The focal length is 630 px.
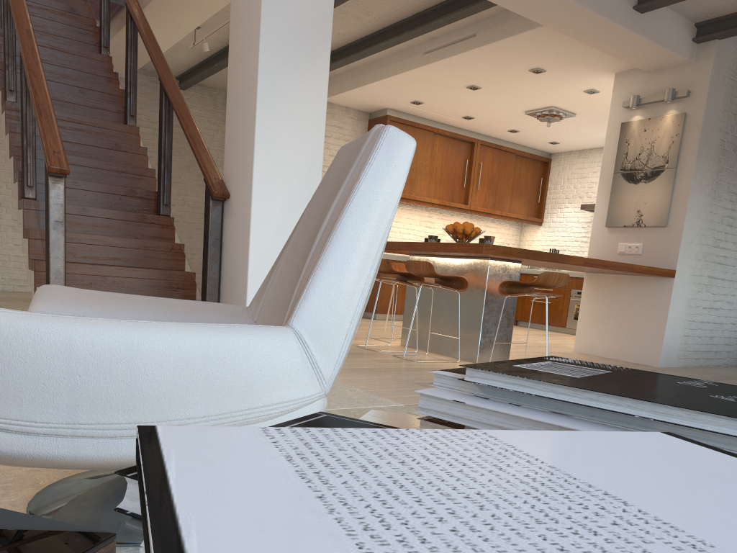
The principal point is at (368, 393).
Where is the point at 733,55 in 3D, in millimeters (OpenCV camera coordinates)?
(3288, -3046, 5649)

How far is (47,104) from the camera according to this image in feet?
11.9

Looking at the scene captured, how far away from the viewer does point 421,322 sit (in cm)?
564

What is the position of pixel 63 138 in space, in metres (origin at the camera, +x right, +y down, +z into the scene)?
(-2.33, -1.95, 4.81)

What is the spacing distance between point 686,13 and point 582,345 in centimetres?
308

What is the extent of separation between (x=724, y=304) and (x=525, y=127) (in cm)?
390

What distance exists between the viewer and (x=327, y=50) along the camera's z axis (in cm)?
365

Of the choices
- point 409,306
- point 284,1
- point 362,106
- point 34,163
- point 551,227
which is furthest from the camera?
point 551,227

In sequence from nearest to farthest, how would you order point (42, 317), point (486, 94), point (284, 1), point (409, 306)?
1. point (42, 317)
2. point (284, 1)
3. point (409, 306)
4. point (486, 94)

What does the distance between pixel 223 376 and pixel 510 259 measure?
4.15 m

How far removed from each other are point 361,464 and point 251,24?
3909 millimetres

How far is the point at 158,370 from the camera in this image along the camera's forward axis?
1.16 meters

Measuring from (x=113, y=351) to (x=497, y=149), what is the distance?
9.56m

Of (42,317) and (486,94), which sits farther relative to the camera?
(486,94)

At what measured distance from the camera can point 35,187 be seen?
3.96m

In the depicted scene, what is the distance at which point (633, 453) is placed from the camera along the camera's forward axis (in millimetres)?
306

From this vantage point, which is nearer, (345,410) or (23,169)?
(345,410)

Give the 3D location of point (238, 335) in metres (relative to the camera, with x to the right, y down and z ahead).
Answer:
(-0.26, -0.12, 1.26)

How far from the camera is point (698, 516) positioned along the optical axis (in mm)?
224

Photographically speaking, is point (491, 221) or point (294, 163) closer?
point (294, 163)

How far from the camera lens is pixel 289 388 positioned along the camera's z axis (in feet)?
4.43

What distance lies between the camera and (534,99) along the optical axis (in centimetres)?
741

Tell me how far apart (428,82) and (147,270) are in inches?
179
